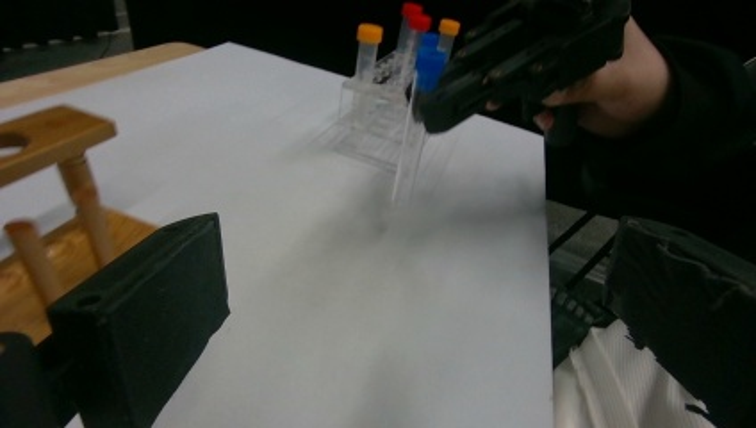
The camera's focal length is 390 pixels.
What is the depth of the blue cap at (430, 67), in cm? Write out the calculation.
Actual size ≈ 2.2 cm
Edge pixels: (430, 49), (430, 90)
Apparent size = 90 - 49 = 41 px
Depth = focal length * actual size / apparent size = 390 * 2.2 / 41 = 20.9 cm
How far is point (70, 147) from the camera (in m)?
0.191
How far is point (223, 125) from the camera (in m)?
0.401
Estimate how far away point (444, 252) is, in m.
0.305
